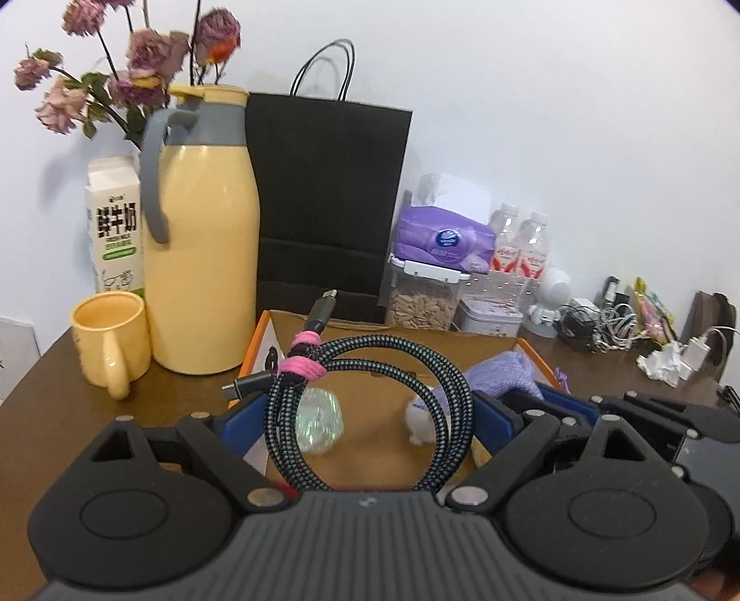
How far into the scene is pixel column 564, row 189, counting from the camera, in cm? 58.3 centimeters.
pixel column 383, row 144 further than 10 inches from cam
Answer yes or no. Yes.
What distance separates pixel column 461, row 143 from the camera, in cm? 53.4 centimeters.
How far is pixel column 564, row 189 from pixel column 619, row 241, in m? 0.217 meters.
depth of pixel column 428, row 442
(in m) 0.323 meters.
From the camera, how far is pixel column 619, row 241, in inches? 25.3 inches.
